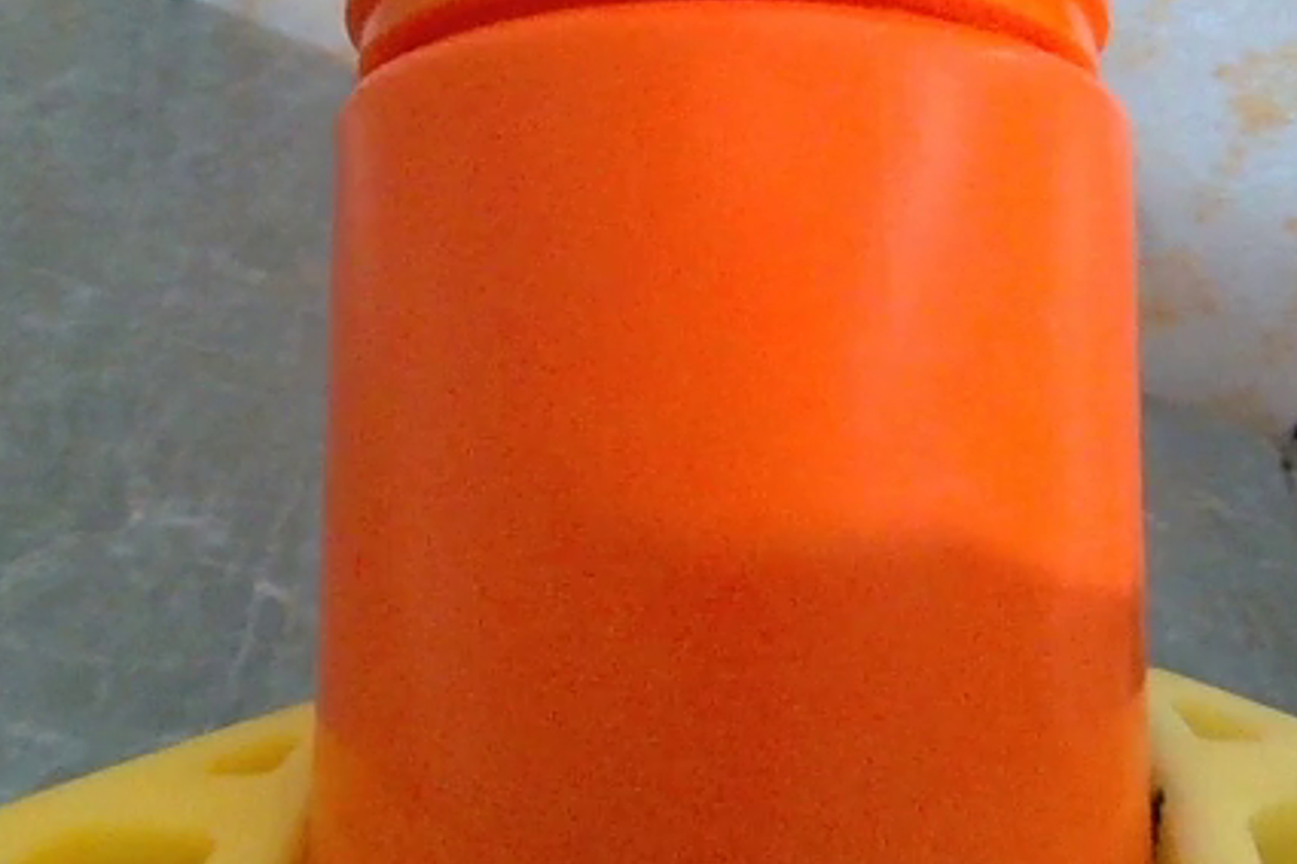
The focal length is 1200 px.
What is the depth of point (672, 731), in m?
0.056
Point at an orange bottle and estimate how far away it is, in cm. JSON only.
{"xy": [730, 618], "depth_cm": 5.6}
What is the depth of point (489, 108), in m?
0.060
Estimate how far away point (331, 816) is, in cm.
6.6
